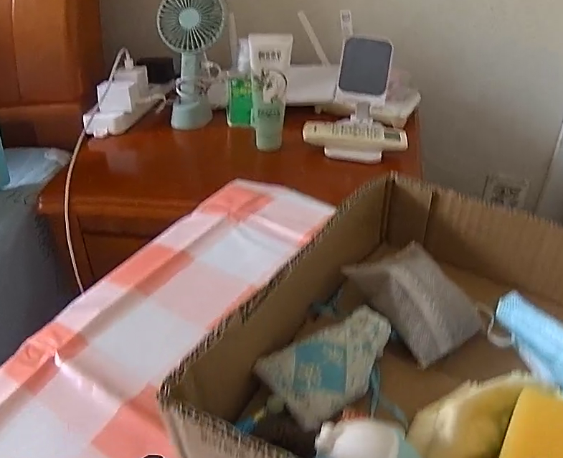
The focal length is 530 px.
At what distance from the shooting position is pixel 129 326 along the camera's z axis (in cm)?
35.9

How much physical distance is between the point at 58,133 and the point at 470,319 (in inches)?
27.59

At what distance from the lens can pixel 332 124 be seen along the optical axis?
709mm

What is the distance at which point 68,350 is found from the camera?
1.103ft

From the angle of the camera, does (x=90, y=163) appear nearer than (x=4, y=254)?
No

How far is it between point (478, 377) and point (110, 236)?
493 millimetres

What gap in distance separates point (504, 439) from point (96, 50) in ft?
2.642

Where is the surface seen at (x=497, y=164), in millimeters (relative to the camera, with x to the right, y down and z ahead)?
(397, -132, 947)

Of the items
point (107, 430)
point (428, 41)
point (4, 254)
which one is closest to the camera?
point (107, 430)

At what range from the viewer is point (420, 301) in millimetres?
309

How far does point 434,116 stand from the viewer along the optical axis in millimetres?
925

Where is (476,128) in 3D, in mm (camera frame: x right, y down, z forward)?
(345, -192, 921)

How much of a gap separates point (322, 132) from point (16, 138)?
0.503 metres

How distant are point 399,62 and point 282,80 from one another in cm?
31.6

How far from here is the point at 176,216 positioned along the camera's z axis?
23.80 inches

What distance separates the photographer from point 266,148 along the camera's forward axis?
70.7cm

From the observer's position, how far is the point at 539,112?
0.872 m

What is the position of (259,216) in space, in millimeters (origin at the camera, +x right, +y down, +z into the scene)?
(-19, -11, 470)

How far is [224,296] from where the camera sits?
386 mm

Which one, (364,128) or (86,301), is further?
(364,128)

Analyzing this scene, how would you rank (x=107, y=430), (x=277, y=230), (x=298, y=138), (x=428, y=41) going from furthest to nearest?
1. (x=428, y=41)
2. (x=298, y=138)
3. (x=277, y=230)
4. (x=107, y=430)

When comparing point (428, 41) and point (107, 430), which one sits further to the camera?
point (428, 41)

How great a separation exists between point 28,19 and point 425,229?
68.4 cm
